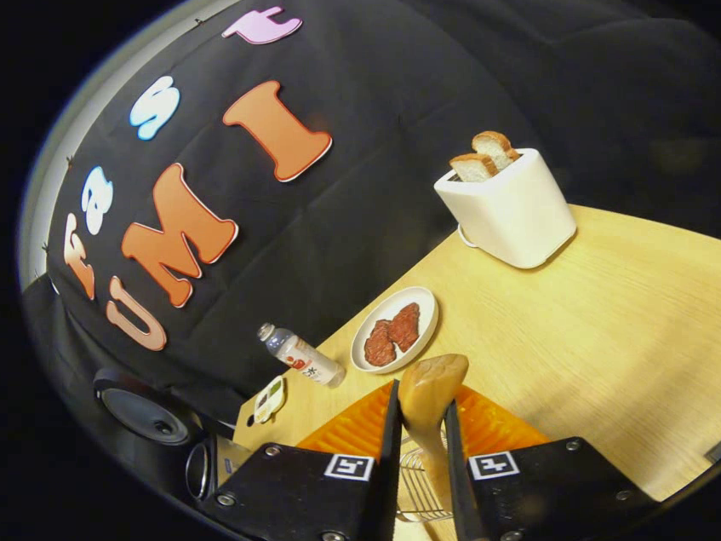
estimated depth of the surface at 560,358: 207 mm
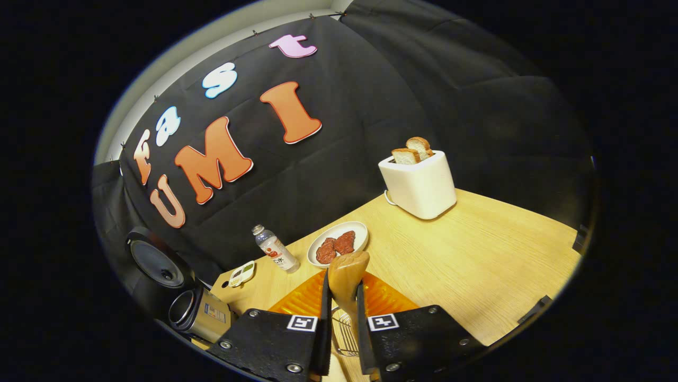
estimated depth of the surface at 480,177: 538 mm
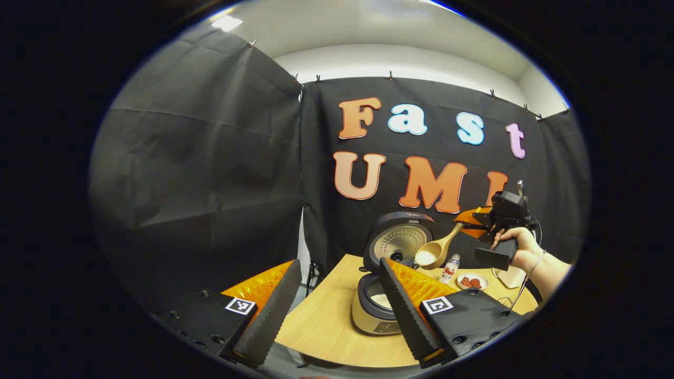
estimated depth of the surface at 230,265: 542 mm
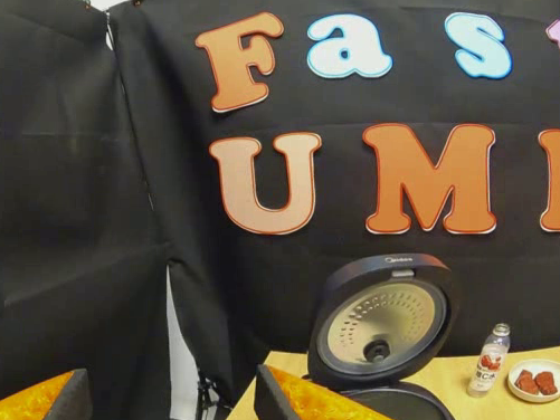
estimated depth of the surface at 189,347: 1147 mm
